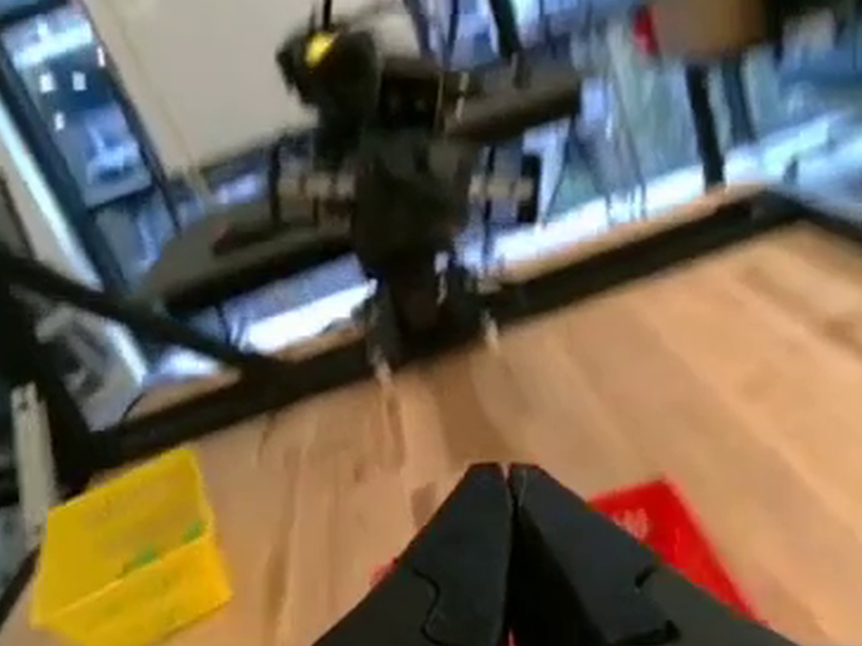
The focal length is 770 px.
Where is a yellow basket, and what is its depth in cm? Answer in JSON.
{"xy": [166, 564], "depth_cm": 45.8}
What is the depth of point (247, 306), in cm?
115.2
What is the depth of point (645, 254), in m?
0.755
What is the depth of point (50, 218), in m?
3.305
